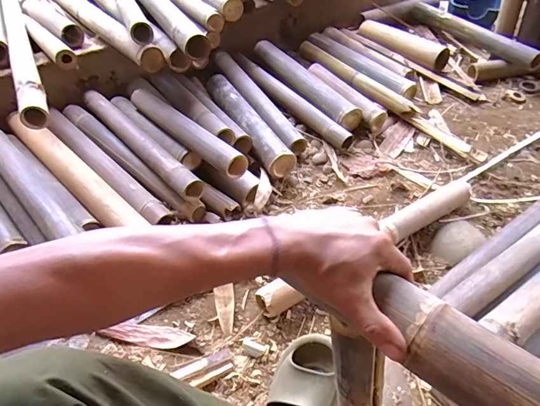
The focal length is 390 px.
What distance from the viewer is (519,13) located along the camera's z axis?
1356 mm

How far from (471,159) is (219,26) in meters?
0.79

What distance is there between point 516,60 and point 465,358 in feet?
4.44

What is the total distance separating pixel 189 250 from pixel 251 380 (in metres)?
0.51

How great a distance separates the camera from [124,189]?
3.238 feet

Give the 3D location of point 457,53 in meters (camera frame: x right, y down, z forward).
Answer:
(0.691, -0.550, 1.440)

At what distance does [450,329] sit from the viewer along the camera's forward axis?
0.29m

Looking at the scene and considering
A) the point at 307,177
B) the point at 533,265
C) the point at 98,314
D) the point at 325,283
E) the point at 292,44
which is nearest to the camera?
the point at 98,314

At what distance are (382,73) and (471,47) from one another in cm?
43.2

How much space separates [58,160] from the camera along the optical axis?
99.1 centimetres

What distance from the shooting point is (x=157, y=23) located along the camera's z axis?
3.546ft

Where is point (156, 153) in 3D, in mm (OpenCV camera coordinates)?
(-280, -123, 963)

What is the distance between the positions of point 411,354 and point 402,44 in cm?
136.6

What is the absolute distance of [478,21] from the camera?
4.842ft

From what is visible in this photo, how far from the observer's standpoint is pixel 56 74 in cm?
114.9

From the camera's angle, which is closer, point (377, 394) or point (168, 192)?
point (377, 394)

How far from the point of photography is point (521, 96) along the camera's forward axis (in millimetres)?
1291

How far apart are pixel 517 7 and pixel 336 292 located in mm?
1510

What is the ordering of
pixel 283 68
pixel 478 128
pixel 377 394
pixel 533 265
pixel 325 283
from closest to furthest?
1. pixel 325 283
2. pixel 377 394
3. pixel 533 265
4. pixel 478 128
5. pixel 283 68

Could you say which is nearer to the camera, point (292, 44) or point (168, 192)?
point (168, 192)

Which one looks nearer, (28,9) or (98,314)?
(98,314)

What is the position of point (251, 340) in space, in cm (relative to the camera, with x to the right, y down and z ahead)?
(-3.5, 26.5, 75.5)

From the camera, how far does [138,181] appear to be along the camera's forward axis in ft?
3.27
